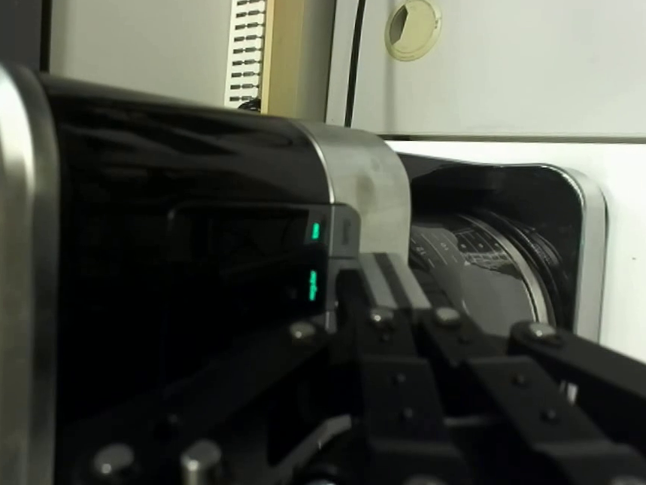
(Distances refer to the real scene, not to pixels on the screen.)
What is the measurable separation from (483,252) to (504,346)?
0.20 meters

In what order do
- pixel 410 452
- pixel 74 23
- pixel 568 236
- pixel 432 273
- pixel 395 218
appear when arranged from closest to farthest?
pixel 410 452
pixel 395 218
pixel 432 273
pixel 568 236
pixel 74 23

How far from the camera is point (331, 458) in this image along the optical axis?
0.09 meters

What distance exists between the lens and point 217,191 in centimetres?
14.1

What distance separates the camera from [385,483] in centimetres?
7.6

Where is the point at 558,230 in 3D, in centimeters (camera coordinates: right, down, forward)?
(14.4, -0.8, 35.1)

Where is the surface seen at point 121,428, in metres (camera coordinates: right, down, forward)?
(-0.034, 0.031, 0.090)

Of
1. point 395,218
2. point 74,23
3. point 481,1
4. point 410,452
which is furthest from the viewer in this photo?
point 481,1

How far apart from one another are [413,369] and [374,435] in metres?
0.02

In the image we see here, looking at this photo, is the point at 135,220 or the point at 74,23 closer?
the point at 135,220

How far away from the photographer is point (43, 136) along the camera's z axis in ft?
0.36

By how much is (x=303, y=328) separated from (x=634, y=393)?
0.06 m

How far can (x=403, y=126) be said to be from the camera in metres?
0.63

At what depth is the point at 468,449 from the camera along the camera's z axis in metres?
0.10

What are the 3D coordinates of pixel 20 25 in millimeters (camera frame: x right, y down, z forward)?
(-258, -185, 450)

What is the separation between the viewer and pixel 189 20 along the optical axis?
576mm

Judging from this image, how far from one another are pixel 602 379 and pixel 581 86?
0.46 metres

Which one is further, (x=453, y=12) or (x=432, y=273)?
(x=453, y=12)

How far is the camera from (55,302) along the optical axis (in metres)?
0.11

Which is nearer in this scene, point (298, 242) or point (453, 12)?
point (298, 242)

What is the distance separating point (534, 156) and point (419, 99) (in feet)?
0.81

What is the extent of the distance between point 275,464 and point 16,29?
0.48m

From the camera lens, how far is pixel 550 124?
0.53 metres
